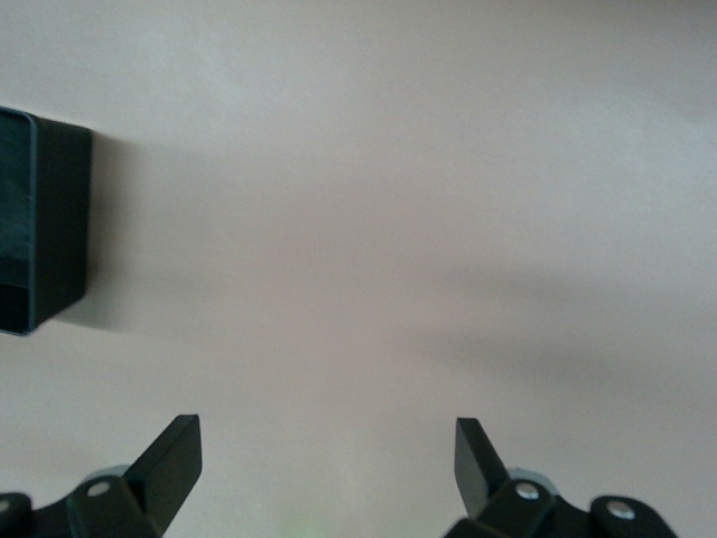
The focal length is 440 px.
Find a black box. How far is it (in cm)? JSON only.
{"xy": [46, 156], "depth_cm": 45.5}
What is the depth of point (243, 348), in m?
0.57
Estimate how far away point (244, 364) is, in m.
0.58
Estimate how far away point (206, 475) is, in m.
0.62
